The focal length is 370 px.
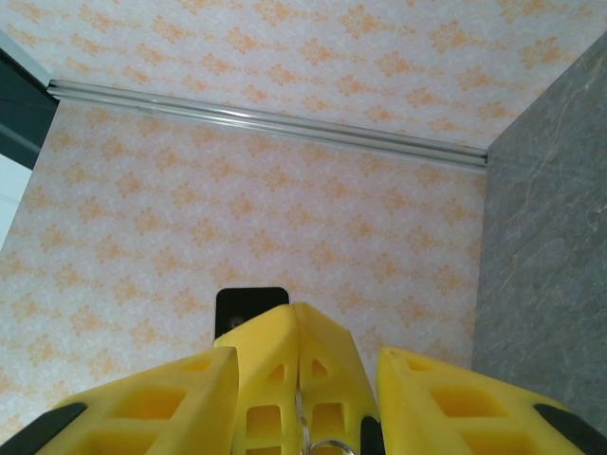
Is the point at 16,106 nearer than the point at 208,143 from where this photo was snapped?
No

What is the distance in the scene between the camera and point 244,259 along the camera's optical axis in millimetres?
736

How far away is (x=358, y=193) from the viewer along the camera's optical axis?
76.6 centimetres

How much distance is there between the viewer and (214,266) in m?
0.733

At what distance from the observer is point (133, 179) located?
78.3cm

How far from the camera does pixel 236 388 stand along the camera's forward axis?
0.298 ft

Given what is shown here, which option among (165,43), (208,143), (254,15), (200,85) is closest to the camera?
(254,15)

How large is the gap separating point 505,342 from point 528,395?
525 mm

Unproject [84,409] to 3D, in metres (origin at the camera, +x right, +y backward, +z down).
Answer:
(-0.038, -0.062, 0.032)

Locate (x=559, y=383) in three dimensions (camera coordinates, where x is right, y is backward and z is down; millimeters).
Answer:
(269, -393, 170)

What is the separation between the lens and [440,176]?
77.1cm

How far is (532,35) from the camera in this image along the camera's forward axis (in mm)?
469

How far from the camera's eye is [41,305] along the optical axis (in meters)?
0.721

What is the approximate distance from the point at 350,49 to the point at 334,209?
0.306m

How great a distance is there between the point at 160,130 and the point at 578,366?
0.818 m

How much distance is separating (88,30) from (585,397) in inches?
34.33

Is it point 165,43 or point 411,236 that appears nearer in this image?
point 165,43

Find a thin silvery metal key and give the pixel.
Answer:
(326,444)
